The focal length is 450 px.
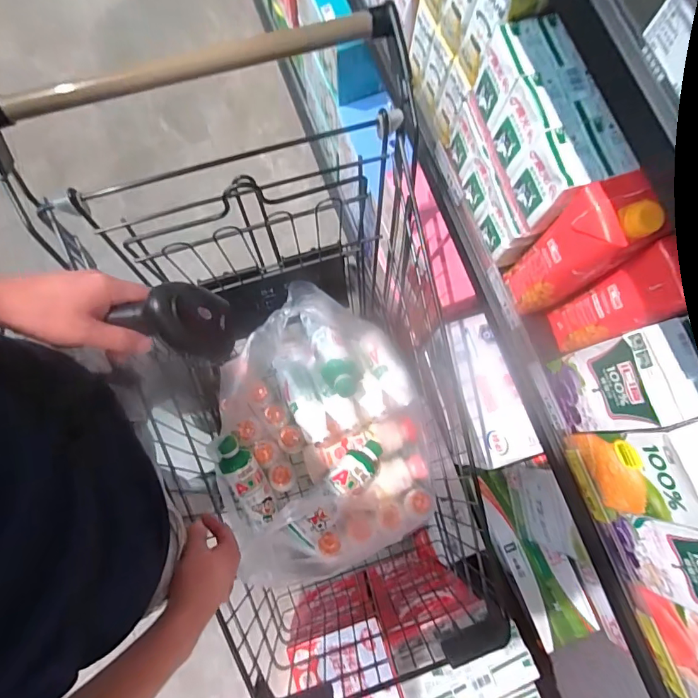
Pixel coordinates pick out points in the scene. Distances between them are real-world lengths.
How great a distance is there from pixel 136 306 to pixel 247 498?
456 millimetres

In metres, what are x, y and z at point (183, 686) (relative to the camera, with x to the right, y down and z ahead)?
(-0.449, 0.915, 1.209)

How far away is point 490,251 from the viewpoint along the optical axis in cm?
60.1

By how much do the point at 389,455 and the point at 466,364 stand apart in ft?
0.71

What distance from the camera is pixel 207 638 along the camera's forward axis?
1.23 metres

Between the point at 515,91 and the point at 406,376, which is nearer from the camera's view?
the point at 515,91

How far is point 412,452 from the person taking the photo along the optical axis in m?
0.75

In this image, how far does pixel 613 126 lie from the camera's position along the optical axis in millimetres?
438

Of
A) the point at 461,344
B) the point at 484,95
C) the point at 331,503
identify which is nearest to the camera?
the point at 484,95

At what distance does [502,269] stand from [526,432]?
0.31 metres

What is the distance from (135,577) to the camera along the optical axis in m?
0.38

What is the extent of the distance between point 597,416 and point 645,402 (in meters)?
0.08

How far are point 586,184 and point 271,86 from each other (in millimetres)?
1327

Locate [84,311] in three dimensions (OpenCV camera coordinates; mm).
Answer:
(-213, -30, 359)

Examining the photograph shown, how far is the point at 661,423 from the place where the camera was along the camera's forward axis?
0.40 metres

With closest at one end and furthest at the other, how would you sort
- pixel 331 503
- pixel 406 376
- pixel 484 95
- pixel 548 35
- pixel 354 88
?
pixel 548 35
pixel 484 95
pixel 331 503
pixel 406 376
pixel 354 88

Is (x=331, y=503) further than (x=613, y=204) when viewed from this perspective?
Yes

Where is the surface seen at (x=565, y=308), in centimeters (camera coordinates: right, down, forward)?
(27.3, -5.1, 56.3)

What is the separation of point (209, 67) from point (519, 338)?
1.622 ft

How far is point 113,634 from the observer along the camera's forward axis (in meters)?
0.37

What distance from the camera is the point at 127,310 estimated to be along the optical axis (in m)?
0.39

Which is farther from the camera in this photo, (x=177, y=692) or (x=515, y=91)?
(x=177, y=692)

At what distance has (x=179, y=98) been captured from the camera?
148.3cm
